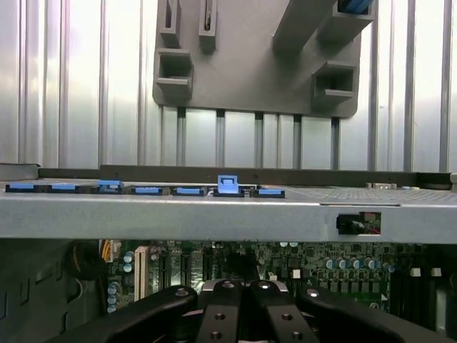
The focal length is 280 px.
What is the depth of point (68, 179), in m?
0.26
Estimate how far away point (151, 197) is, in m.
0.12
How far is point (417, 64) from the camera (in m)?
0.30
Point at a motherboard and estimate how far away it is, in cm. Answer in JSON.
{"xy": [355, 271], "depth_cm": 27.2}
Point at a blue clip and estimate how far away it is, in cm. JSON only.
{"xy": [227, 182], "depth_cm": 15.6}
